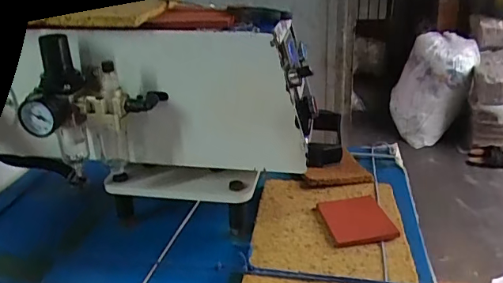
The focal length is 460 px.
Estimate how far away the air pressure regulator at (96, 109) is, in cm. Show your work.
Opposite edges: (38, 37), (155, 106)
Actual size ≈ 14.4 cm
Size in pixels = √((155 - 38)² + (106 - 37)²) = 136 px
Depth = focal length × actual size / size in pixels = 460 × 14.4 / 136 = 48.7 cm
